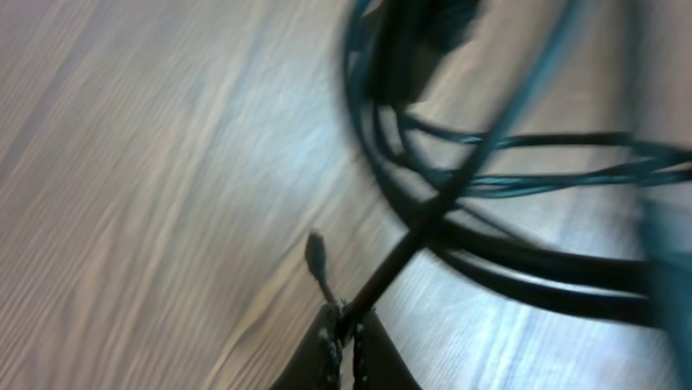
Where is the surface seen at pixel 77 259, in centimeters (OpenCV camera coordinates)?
(-20.0, 4.8, 28.3)

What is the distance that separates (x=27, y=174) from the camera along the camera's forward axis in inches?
11.12

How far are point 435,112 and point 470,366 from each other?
198 mm

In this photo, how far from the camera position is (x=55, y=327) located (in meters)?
0.28

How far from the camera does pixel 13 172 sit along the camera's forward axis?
282 millimetres

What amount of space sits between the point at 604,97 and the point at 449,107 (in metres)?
0.13

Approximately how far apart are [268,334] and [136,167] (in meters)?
0.16

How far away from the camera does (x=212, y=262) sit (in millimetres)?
286

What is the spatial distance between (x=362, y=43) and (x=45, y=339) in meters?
0.32

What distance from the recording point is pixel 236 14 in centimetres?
28.7

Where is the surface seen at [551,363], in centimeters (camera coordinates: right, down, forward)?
(16.2, 13.3, 29.3)

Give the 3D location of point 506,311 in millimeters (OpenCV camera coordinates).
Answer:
(125, 91, 292)

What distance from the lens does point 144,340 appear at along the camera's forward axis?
28.4 centimetres

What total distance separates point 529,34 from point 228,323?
1.061 ft

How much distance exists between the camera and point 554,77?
11.57 inches

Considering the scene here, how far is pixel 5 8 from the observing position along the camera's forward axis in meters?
0.28

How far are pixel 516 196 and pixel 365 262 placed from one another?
0.13 metres

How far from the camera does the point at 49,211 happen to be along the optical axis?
28.3cm
